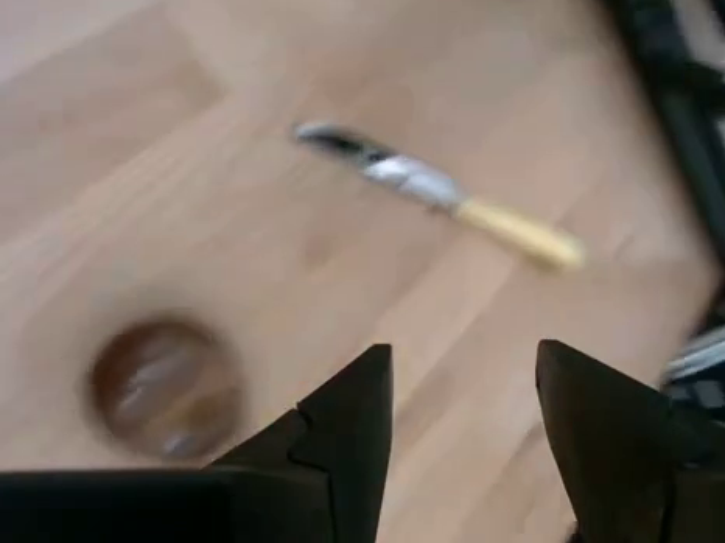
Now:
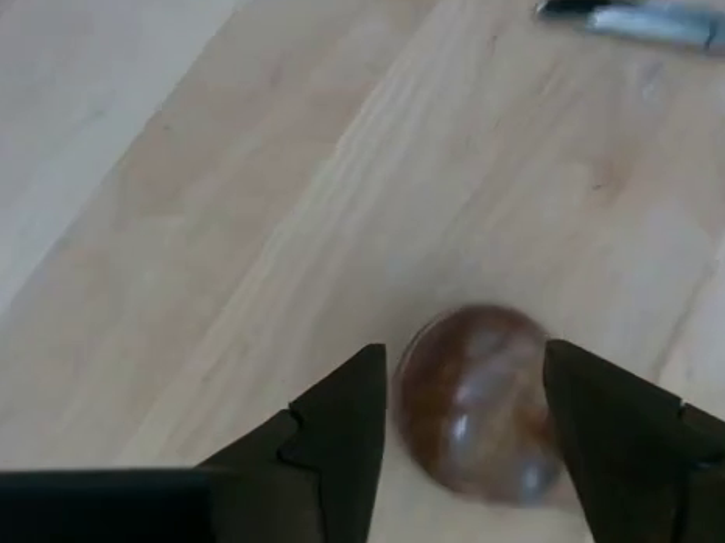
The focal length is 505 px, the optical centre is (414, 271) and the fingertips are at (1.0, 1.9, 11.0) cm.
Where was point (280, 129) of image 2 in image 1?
[62, 153]
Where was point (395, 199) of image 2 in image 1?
[145, 227]
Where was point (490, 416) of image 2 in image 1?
[160, 397]
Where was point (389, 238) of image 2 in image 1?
[132, 253]
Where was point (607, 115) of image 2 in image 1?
[323, 213]
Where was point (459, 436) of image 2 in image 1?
[126, 404]
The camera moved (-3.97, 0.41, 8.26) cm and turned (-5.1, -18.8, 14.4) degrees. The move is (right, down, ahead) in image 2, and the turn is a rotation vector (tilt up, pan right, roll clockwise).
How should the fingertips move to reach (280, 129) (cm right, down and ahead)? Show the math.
Match in image 1: (62, 153)
Lens distortion: small
Without the rotation = (62, 153) rotated by (5.1, 18.8, -14.4) degrees = (244, 187)
Shift in y = 187 - 129 = 58 px
Pixels from centre = 187 - 271 = -84 px
Depth = (focal length * move down - pixels from centre * move ahead) / shift = (505 * 0.41 - (-84) * 8.26) / 58 = (207.05 - (-693.84)) / 58 = 900.89 / 58 = 15.5 cm
Right of the camera = (x - centre x) * depth / focal length = (280 - 414) * 15.5 / 505 = -4.1 cm
Down from the camera = (y - centre y) * depth / focal length = (129 - 271) * 15.5 / 505 = -4.4 cm
Offset = (right, down, depth) - fingertips = (-4.1, -4.4, 15.5) - (1.0, 1.9, 11.0) = (-5.1, -6.3, 4.5) cm
Between the fingers? no
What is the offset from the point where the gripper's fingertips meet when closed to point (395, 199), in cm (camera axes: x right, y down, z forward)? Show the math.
Match in image 1: (145, 227)
Lens distortion: small
Without the rotation = (145, 227) rotated by (5.1, 18.8, -14.4) degrees = (322, 231)
Shift in x = 322 - 395 = -73 px
Pixels from centre = 322 - 414 = -92 px
Depth = (focal length * move right - pixels from centre * move ahead) / shift = (505 * (-3.97) - (-92) * 8.26) / (-73) = (-2004.85 - (-759.92)) / (-73) = -1244.93 / (-73) = 17.1 cm
Right of the camera = (x - centre x) * depth / focal length = (395 - 414) * 17.1 / 505 = -0.6 cm
Down from the camera = (y - centre y) * depth / focal length = (199 - 271) * 17.1 / 505 = -2.4 cm
Offset = (right, down, depth) - fingertips = (-0.6, -2.4, 17.1) - (1.0, 1.9, 11.0) = (-1.6, -4.3, 6.1) cm
Between the fingers? no
